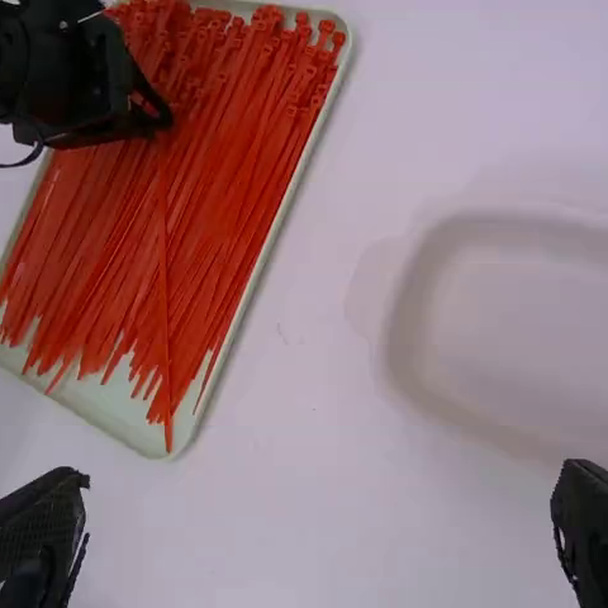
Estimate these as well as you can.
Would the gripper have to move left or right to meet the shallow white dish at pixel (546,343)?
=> Right.
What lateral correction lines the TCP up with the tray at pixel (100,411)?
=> Left: 7.1 inches.
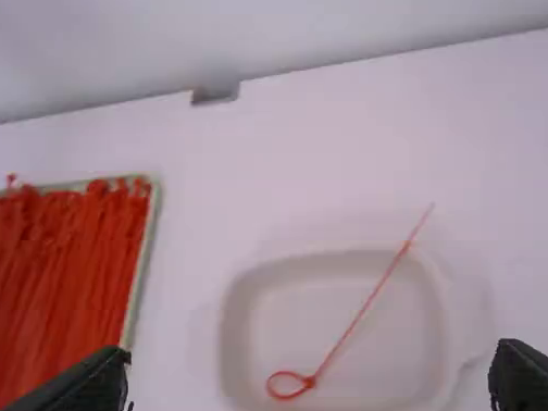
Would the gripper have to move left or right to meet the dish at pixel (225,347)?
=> Left.
